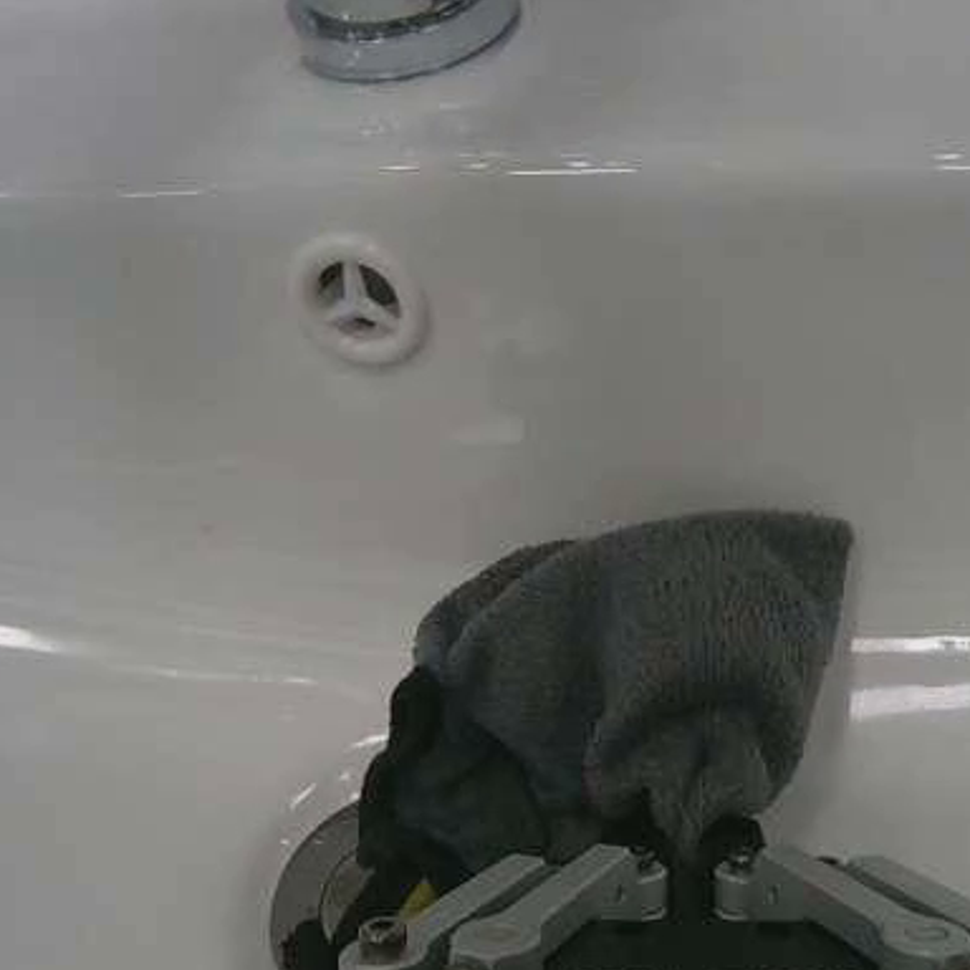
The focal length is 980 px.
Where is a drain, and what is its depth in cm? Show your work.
Position in the image: (365, 309)
Edges: (303, 249), (409, 354)
Apparent size = sqrt((409 - 303)^2 + (354 - 249)^2) = 149 px
Actual size: about 2.8 cm
Distance from the camera = focal length * actual size / apparent size = 980 * 2.8 / 149 = 18.4 cm
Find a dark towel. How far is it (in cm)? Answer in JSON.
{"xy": [695, 703], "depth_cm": 17.7}
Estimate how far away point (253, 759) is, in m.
0.255
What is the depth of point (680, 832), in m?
0.169
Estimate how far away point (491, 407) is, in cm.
20.3
